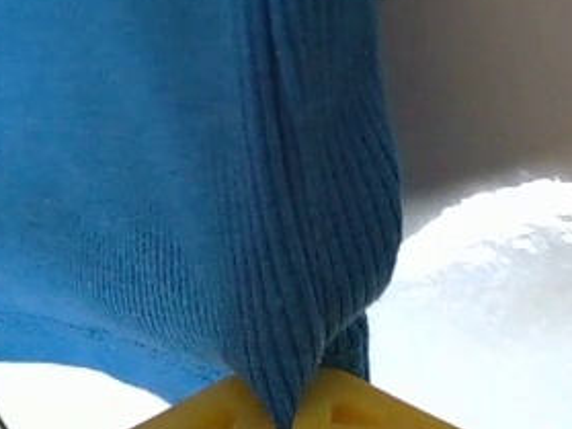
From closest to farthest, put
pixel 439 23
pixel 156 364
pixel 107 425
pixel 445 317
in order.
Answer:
pixel 439 23
pixel 445 317
pixel 156 364
pixel 107 425

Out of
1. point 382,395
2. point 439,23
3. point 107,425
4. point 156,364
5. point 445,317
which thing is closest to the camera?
point 382,395

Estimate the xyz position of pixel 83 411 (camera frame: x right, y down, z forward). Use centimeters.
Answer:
(-4.9, 4.7, 19.8)

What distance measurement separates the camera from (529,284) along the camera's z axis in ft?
0.397

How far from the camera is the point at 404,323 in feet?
0.446

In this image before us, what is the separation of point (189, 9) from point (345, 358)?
5.4cm

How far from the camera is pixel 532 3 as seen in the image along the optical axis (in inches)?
3.95

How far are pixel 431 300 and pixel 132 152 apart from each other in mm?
55

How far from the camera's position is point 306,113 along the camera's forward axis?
0.101 m

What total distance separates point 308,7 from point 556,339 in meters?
0.062

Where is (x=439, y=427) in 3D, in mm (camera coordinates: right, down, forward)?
(14, 20, 79)

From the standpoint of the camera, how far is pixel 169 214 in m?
0.137

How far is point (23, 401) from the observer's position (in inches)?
8.25

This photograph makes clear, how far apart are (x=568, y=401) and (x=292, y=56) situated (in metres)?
0.069

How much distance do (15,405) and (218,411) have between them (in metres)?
0.147

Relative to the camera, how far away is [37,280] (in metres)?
0.167

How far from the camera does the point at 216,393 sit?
8.9 centimetres

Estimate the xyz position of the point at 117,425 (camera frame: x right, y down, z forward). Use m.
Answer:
(-0.039, 0.049, 0.193)

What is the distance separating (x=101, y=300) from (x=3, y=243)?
27mm

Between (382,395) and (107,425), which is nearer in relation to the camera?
(382,395)

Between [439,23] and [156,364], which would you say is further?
[156,364]

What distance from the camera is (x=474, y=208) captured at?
0.390ft

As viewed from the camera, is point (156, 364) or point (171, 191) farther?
point (156, 364)
